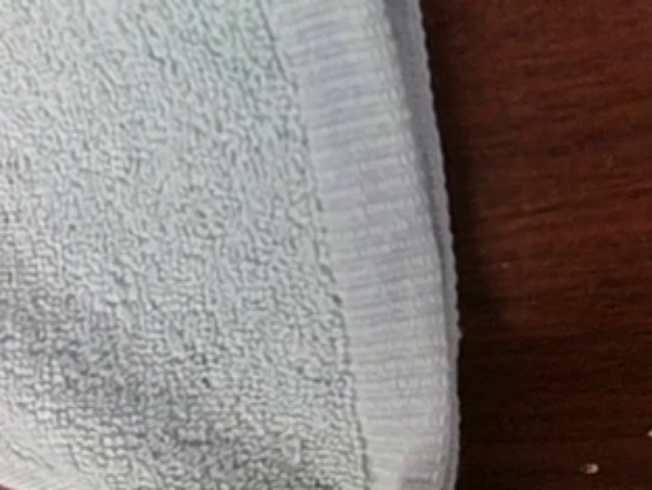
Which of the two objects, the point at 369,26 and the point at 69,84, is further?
the point at 69,84

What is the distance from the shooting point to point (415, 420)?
9.9 cm

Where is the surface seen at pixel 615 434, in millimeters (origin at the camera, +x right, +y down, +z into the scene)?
(43, 30, 98)

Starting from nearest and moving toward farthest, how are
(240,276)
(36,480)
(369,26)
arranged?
1. (369,26)
2. (240,276)
3. (36,480)

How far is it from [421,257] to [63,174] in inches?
2.39

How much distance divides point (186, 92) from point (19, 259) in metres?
0.048

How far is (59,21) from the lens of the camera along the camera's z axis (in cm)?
10.3

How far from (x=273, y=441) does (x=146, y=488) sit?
2.8 cm

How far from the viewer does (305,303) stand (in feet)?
0.337

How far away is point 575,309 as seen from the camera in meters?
0.095

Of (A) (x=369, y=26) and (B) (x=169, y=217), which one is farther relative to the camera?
(B) (x=169, y=217)

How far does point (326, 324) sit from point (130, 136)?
0.041m

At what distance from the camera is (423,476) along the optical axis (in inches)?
3.95

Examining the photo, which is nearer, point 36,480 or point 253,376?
point 253,376

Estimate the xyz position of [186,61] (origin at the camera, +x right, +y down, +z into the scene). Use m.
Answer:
(-0.020, -0.026, 0.098)

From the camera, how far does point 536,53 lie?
0.087 m

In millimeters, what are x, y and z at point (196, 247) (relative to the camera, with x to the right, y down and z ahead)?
(-20, 0, 107)

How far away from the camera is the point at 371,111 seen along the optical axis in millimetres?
89

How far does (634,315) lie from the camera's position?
0.092 metres

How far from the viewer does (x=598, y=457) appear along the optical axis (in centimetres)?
10.0

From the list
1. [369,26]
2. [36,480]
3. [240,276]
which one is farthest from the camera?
[36,480]

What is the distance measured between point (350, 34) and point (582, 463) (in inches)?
2.85

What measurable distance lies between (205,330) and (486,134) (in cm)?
5.3
